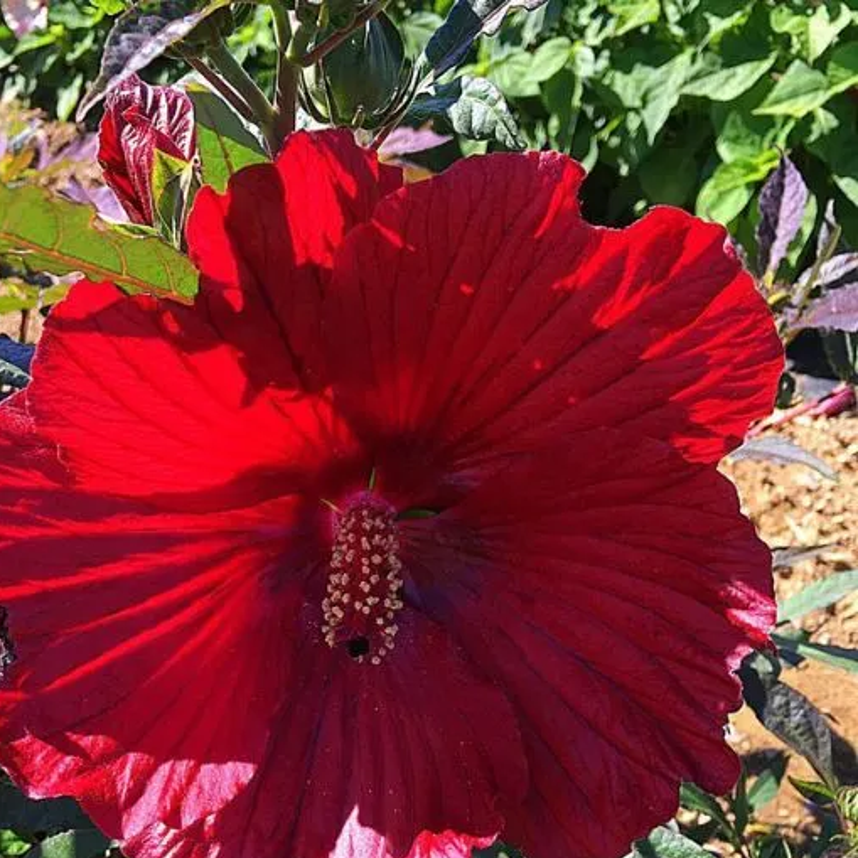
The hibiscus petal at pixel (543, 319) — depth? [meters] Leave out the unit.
0.401
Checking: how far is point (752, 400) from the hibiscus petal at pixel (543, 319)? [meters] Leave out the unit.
0.049
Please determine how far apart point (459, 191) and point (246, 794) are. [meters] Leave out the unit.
0.140
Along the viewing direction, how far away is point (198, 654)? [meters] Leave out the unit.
0.422
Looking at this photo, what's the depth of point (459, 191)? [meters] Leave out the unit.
0.384
